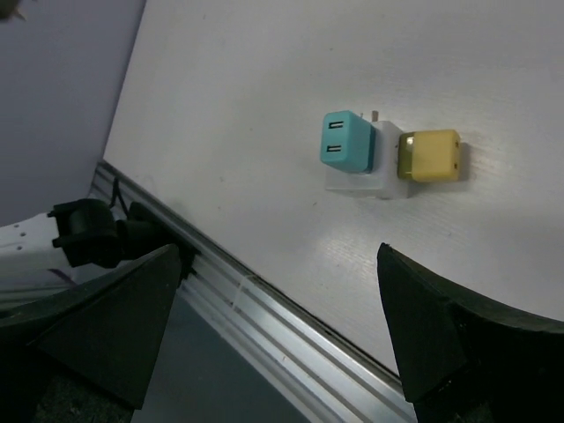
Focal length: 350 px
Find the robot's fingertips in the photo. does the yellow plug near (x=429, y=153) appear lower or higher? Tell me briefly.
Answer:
In the photo, the yellow plug near (x=429, y=153) appears higher than the robot's fingertips.
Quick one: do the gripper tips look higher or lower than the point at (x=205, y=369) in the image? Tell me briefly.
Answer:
In the image, the gripper tips appear higher than the point at (x=205, y=369).
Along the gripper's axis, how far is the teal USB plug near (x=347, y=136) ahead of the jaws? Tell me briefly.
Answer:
About 12.3 centimeters along the axis.
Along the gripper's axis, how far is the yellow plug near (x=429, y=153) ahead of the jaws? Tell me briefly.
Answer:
About 13.6 centimeters along the axis.
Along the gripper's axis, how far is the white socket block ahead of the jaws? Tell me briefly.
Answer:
About 11.7 centimeters along the axis.
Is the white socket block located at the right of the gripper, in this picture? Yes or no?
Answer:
yes
